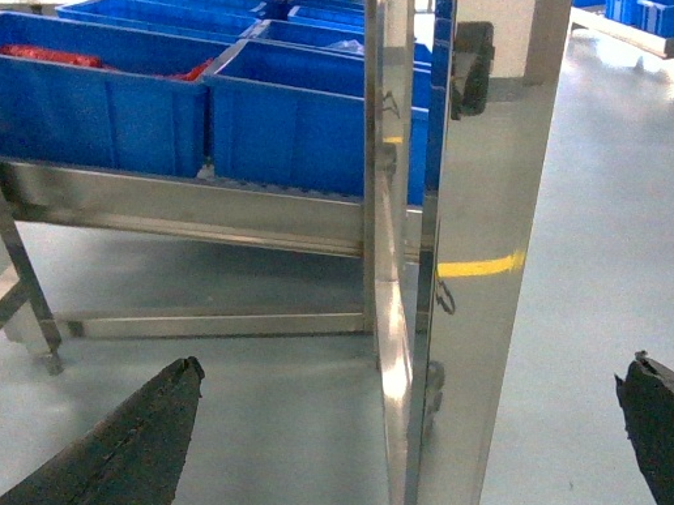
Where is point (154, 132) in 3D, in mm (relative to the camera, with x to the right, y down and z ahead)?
(-296, -196, 858)

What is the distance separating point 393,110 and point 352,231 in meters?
0.259

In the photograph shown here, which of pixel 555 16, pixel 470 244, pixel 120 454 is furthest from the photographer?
pixel 470 244

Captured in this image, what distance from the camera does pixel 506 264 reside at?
0.704 feet

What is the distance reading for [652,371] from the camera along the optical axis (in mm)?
86

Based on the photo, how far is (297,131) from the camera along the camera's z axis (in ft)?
2.836

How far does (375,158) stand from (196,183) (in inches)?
12.26

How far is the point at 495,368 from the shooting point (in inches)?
9.69

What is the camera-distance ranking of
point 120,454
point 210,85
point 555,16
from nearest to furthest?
point 120,454, point 555,16, point 210,85

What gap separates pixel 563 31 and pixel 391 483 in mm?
470

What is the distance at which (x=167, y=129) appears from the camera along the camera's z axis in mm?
856

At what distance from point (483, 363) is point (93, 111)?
0.801 meters

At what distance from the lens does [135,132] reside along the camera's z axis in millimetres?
858

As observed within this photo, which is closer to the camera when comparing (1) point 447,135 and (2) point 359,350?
(1) point 447,135

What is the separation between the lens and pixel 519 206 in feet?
0.659

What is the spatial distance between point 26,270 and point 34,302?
5.2 centimetres

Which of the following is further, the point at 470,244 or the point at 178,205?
the point at 178,205

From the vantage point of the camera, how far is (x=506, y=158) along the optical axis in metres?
0.191

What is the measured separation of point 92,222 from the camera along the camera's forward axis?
0.898m

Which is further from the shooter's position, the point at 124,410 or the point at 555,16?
the point at 555,16

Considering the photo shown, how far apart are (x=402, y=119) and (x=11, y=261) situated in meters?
0.618

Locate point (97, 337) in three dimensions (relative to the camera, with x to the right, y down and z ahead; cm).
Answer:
(-43.7, 15.5, 96.2)

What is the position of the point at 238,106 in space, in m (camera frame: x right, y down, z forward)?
(-0.157, -0.235, 0.838)
